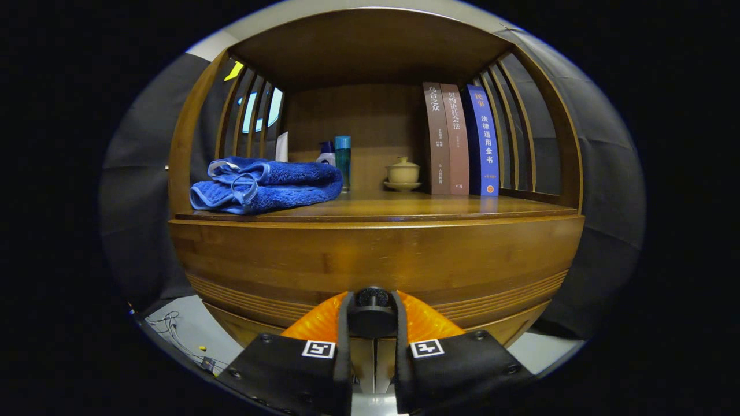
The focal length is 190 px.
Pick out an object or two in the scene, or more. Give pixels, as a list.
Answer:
- countertop (404, 207)
- folded blue towel (266, 185)

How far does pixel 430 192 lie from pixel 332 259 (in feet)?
0.81

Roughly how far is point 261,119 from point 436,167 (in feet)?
1.32

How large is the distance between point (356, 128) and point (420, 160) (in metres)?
0.19

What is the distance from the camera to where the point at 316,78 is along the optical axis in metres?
0.35

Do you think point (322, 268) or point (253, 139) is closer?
point (322, 268)

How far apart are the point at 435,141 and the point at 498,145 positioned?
151mm

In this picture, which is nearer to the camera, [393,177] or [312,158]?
[393,177]

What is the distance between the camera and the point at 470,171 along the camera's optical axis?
318 millimetres

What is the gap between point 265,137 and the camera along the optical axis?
36.1 centimetres

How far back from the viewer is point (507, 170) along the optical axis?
30.0cm

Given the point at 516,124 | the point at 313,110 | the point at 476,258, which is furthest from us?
the point at 313,110

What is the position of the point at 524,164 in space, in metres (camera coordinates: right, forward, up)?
(0.260, 0.240, 0.102)

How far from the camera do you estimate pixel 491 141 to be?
0.27 m

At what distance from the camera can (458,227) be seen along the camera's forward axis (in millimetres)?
131

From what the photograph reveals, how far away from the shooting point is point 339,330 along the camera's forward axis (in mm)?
82

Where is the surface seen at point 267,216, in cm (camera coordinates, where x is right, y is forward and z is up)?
(-9.1, 14.5, -0.1)

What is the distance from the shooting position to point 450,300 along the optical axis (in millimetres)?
142
